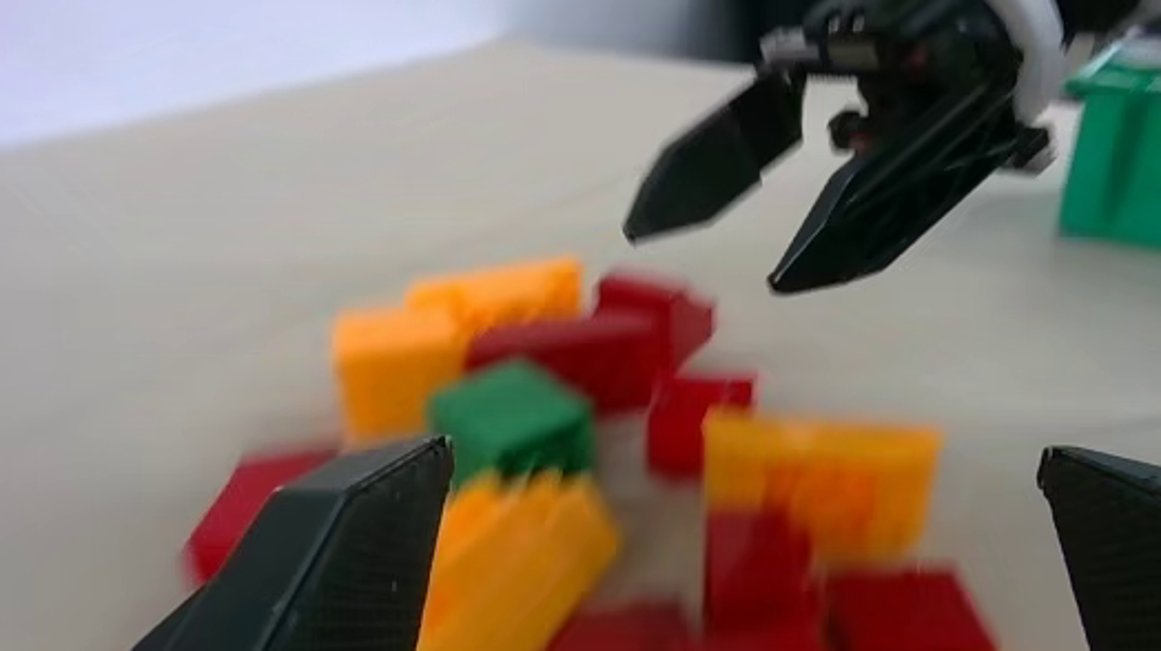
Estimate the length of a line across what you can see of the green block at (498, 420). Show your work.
True size ≈ 4.3 cm
Edge pixels: (433, 426), (590, 412)
Size in pixels = √((590 - 433)² + (426 - 412)²) = 158 px
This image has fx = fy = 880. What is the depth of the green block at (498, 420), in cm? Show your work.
Distance = focal length · true size / size in pixels = 880 · 4.3 / 158 = 23.9 cm
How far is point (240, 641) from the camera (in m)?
0.060
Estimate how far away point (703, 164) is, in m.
0.283
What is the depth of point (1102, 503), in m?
0.092
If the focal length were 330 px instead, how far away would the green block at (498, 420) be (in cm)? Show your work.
Distance = focal length · true size / size in pixels = 330 · 4.3 / 158 = 9.0 cm
